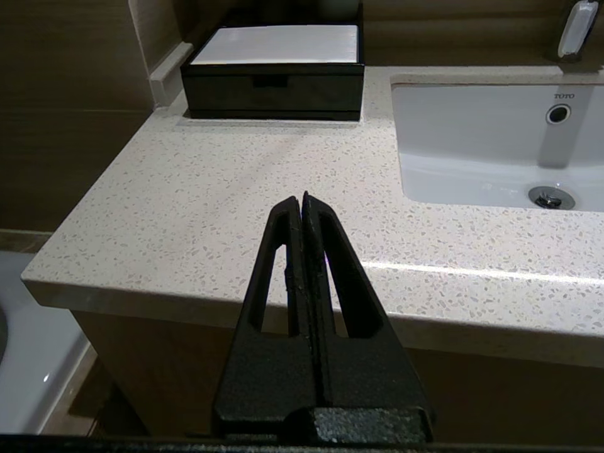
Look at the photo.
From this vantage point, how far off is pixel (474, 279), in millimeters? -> 316 millimeters
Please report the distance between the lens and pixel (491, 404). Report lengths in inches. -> 14.6 inches
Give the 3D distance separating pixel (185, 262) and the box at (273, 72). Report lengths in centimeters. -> 26.7 centimeters
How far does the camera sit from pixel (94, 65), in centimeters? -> 53.1 centimeters
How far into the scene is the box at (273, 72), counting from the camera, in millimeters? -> 484 millimeters
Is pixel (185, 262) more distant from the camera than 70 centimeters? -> no
